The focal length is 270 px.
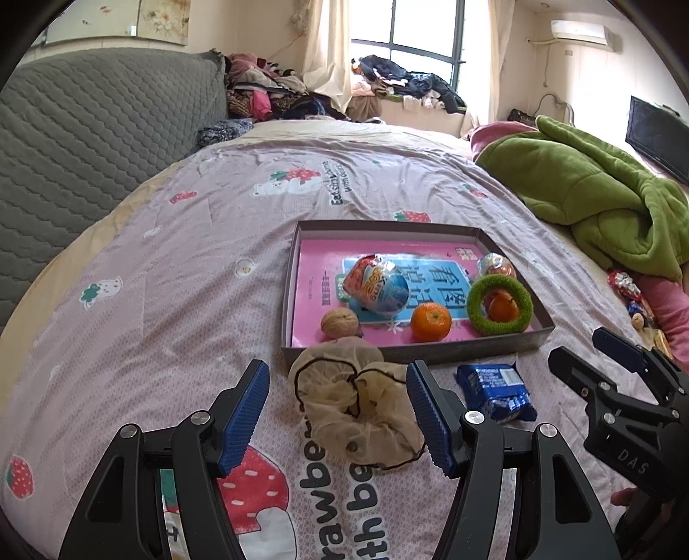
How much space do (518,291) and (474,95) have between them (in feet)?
10.45

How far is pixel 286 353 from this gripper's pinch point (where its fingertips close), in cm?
9.5

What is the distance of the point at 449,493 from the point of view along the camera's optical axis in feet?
0.48

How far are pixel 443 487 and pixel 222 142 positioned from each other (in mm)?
1325

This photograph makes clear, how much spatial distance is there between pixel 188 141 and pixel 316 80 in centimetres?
149.7

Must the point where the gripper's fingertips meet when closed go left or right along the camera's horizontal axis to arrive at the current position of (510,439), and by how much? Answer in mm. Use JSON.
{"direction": "right", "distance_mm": 55}

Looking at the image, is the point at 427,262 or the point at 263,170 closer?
the point at 427,262

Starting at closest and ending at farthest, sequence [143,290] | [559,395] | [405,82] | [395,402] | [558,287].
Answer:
[395,402] → [559,395] → [143,290] → [558,287] → [405,82]

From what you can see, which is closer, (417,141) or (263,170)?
(263,170)

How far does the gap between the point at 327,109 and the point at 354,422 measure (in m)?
2.34

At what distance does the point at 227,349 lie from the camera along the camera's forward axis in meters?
0.24

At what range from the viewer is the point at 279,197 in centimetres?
47.9

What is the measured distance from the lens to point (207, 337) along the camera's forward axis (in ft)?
0.80

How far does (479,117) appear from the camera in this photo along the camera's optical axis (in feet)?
6.84

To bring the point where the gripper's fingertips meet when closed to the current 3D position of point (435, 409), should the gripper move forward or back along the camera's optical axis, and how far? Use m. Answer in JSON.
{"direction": "back", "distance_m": 0.050}

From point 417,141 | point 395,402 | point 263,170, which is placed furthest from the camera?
point 417,141

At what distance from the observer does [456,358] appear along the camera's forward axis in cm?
23.4

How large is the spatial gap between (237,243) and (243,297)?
11.8 centimetres

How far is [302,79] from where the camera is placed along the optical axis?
1.73m

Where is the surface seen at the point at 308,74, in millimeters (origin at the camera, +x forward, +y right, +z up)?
(1715, -279, 1931)

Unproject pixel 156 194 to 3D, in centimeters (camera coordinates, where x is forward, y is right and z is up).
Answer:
(50.1, -45.0, 24.7)

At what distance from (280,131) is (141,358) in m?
1.23

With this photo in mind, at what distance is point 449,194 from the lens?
0.56m

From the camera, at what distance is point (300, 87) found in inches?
60.73

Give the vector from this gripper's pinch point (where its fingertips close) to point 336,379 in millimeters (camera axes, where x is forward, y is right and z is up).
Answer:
(47, -3, -23)

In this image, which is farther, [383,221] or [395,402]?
[383,221]

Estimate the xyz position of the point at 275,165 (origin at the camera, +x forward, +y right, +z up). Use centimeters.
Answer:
(61.7, -16.7, 33.6)
